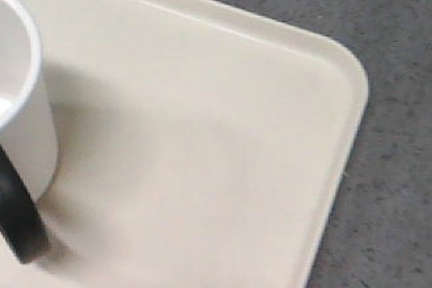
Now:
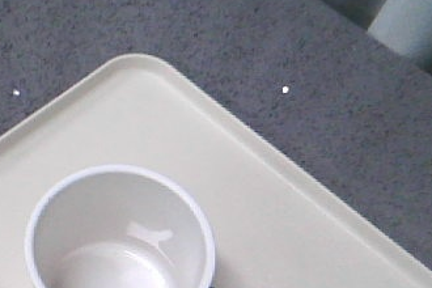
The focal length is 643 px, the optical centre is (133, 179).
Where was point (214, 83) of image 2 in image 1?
out of view
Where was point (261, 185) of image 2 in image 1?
[106, 11]
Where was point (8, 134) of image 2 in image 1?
out of view
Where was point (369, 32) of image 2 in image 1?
out of view
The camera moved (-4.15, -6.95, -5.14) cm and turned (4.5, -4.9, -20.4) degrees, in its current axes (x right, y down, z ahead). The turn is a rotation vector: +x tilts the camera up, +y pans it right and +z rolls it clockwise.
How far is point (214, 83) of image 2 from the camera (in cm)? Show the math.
In image 1: out of view, so can't triangulate
Depth ≈ 50.4 cm
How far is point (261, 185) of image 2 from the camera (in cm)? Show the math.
In image 1: (106, 11)
Lens distortion: small
Corrected for the turn = (106, 11) rotated by (-4.5, 4.9, 20.4) degrees = (211, 73)
Shift in y = 73 − 185 = -112 px
Pixels from centre = 73 − 179 = -106 px
Depth = (focal length × move down − pixels from centre × move ahead) / shift = (643 × (-6.95) − (-106) × (-5.14)) / (-112) = (-4468.85 − 544.84) / (-112) = -5013.69 / (-112) = 44.8 cm
